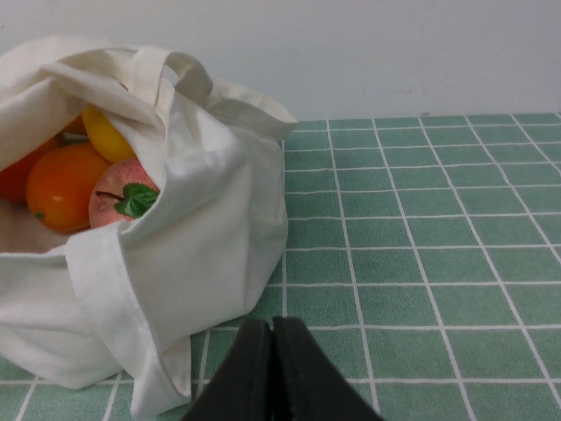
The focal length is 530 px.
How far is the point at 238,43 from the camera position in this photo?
0.498m

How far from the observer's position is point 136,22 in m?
0.492

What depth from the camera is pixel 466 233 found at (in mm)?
392

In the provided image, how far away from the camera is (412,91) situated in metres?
0.534

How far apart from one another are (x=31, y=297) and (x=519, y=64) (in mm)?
478

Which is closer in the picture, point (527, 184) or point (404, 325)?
point (404, 325)

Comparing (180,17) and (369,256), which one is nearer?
(369,256)

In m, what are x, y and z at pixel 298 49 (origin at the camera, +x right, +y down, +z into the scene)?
(0.016, -0.151, 0.502)

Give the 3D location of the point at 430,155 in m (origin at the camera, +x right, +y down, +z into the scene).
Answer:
(0.134, -0.049, 0.485)

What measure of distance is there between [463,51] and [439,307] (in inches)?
11.20

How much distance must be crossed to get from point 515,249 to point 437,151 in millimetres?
141

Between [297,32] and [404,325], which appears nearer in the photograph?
[404,325]

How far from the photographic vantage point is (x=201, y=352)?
0.302m

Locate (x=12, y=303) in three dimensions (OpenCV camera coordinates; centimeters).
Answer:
(-11.6, 4.0, 22.2)

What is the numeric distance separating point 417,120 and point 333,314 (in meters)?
0.291

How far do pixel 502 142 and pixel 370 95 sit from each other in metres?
0.129

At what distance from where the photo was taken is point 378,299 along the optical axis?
333 mm

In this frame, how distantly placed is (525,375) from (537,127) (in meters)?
0.320

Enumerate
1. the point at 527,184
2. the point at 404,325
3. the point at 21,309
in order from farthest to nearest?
the point at 527,184, the point at 404,325, the point at 21,309

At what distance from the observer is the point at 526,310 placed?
330mm

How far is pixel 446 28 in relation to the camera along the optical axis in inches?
19.52

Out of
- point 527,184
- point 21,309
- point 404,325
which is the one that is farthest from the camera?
point 527,184

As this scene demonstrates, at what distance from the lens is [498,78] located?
1.733ft
